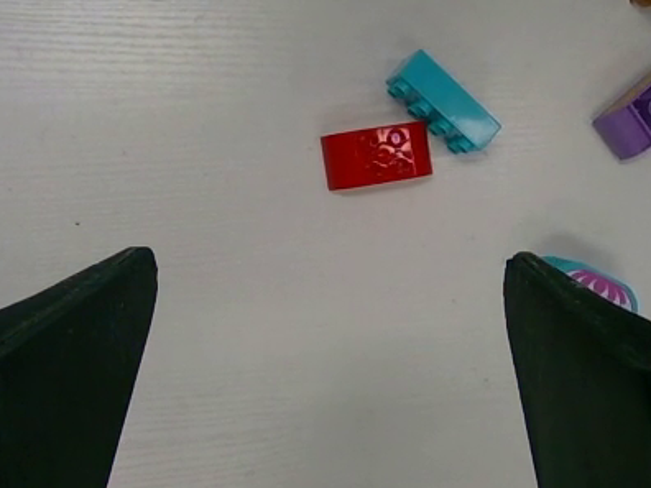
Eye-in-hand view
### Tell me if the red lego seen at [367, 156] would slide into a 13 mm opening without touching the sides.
No

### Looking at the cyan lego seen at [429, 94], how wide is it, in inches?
1.1 in

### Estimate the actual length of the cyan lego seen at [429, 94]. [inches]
2.5 in

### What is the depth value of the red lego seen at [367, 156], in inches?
14.0 in

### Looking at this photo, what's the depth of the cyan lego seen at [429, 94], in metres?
0.349 m

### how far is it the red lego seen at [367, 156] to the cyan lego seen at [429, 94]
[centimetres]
4.8 cm

